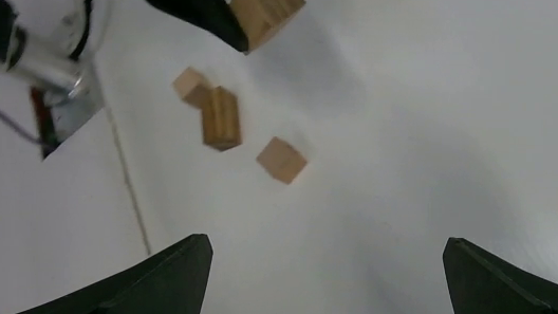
how far the grained block at pixel (221, 124) from gripper fingers
(A) 0.313 m
(B) 0.606 m
(C) 0.161 m
-> (A) 0.313 m
